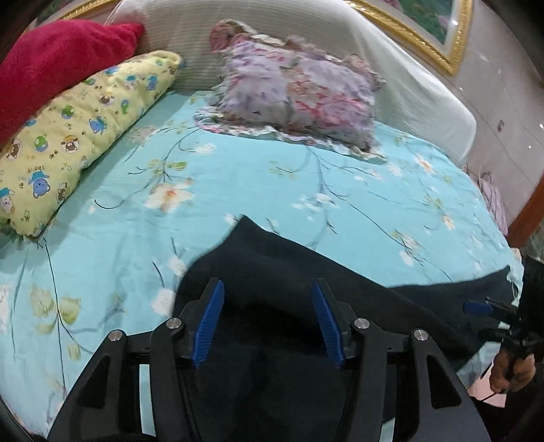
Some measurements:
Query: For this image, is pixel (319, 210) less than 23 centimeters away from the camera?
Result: no
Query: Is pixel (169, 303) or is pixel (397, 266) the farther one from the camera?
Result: pixel (397, 266)
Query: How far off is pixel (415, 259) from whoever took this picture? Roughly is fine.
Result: 30 centimeters
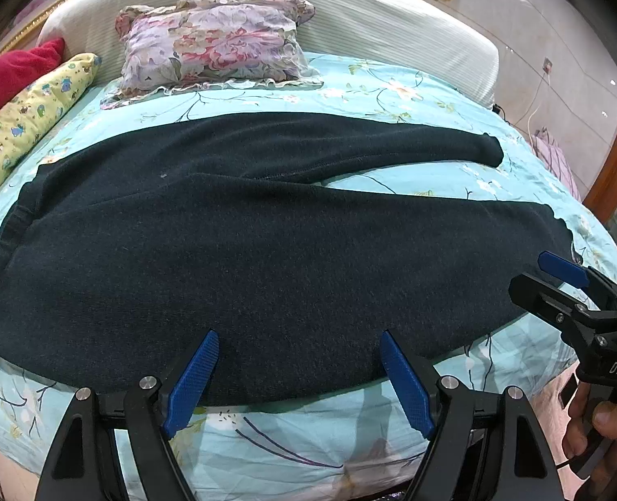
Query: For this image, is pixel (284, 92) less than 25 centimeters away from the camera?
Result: no
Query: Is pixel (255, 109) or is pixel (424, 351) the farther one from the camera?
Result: pixel (255, 109)
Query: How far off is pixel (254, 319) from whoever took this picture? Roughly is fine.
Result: 13 centimeters
